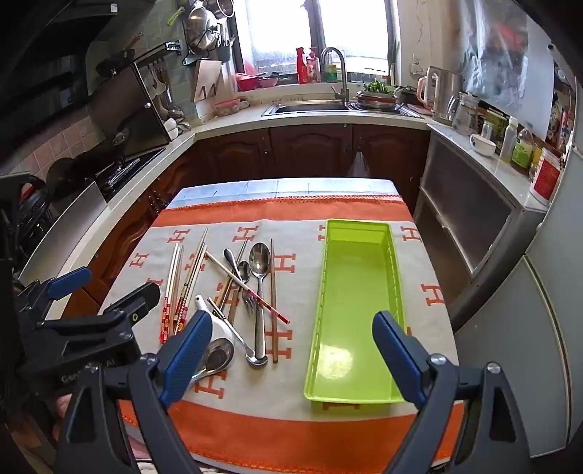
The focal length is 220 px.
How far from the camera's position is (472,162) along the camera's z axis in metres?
0.505

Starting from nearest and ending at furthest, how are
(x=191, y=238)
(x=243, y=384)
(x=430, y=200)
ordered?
(x=243, y=384) < (x=191, y=238) < (x=430, y=200)

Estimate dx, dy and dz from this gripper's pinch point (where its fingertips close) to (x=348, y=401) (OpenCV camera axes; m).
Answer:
(0.057, 0.119, 0.057)

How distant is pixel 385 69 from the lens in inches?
39.86

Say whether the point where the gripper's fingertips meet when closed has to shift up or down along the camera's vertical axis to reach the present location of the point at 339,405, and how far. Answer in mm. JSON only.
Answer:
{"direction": "down", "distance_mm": 151}

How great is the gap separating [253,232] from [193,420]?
36.4 cm

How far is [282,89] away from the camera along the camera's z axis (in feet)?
3.722

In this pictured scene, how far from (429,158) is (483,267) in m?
0.569

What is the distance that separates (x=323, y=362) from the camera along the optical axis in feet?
0.859

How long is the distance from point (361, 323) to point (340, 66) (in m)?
1.458

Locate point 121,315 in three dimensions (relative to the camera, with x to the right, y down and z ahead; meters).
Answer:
(-0.096, 0.036, 0.093)

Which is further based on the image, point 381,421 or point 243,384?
point 243,384

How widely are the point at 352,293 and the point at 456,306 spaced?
0.652 meters

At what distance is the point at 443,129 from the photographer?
2.248ft

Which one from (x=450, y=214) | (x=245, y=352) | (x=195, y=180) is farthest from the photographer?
(x=195, y=180)

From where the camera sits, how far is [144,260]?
43.0cm

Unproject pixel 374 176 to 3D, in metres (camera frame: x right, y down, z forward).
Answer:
(0.395, -0.357, 0.976)

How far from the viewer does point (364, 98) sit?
0.886 m

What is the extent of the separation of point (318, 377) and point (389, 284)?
17.8 centimetres

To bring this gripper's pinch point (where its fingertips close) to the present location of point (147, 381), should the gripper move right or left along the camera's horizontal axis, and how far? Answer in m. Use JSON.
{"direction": "left", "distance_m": 0.053}

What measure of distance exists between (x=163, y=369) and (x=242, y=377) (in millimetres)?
226

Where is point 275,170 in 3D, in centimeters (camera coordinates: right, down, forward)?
(-8.0, -37.7, 98.9)

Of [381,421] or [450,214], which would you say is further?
[450,214]

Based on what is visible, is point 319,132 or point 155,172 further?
point 319,132

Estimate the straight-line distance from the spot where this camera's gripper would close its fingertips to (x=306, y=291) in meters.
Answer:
0.221

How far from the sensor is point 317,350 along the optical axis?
0.266 metres

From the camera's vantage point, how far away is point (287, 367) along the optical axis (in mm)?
263
